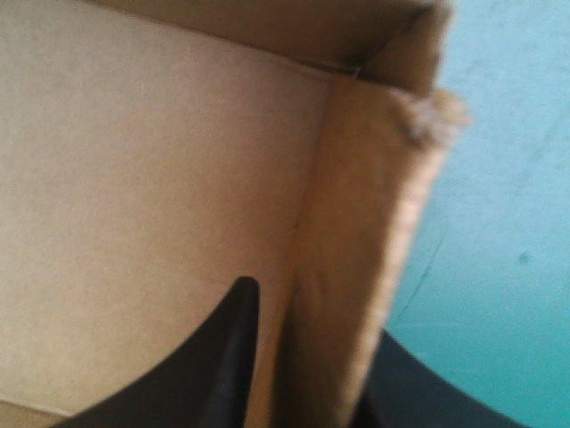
camera proximity the surface at column 510, row 412 vs the surface at column 300, row 94 ... the surface at column 300, row 94
the surface at column 165, row 411 vs the surface at column 93, row 272 closest ... the surface at column 165, row 411
direct distance the surface at column 541, row 184–the surface at column 165, row 411 ... 15.2 cm
